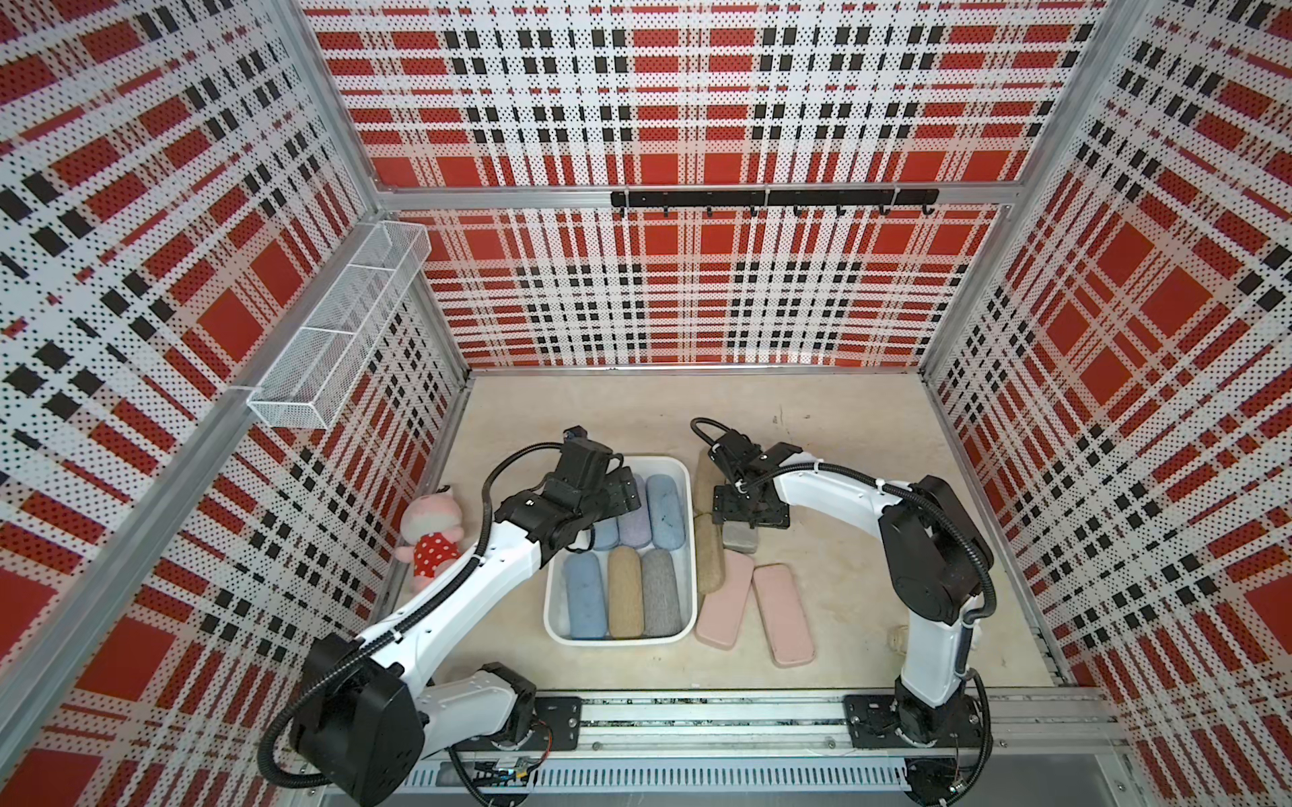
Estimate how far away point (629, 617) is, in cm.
82.0
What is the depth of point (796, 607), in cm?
84.8
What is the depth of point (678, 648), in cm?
82.7
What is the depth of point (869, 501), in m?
0.544
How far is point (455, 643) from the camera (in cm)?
47.3
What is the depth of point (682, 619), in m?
0.840
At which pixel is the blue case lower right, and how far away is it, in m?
(584, 589), 0.855 m
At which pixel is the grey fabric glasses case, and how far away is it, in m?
(661, 617), 0.818 m
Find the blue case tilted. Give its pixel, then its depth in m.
(605, 534), 0.918 m
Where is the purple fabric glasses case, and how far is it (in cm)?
(634, 530), 92.2 cm
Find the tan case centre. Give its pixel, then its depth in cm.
(625, 593), 84.4 cm
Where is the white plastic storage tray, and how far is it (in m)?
(684, 469), 0.966 m
